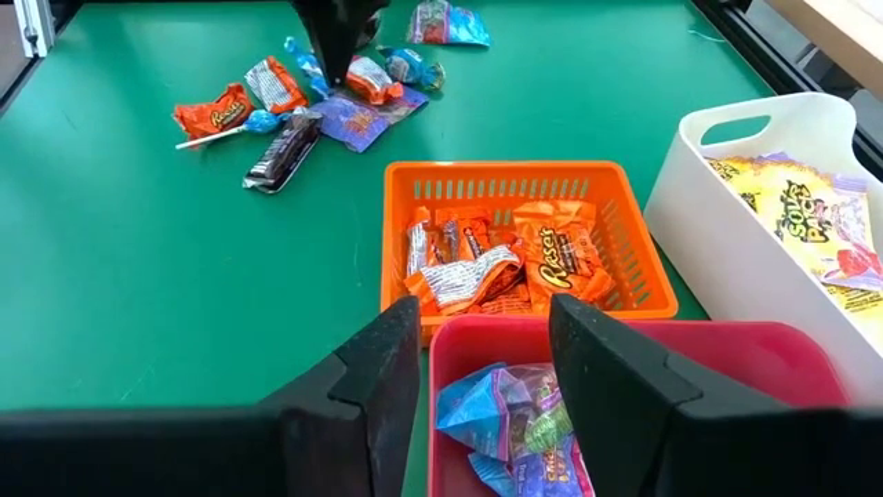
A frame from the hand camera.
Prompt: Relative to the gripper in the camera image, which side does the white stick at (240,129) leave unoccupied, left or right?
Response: right

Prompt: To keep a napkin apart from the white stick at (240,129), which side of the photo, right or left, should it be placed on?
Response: right

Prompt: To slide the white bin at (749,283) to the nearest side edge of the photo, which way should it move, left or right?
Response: right

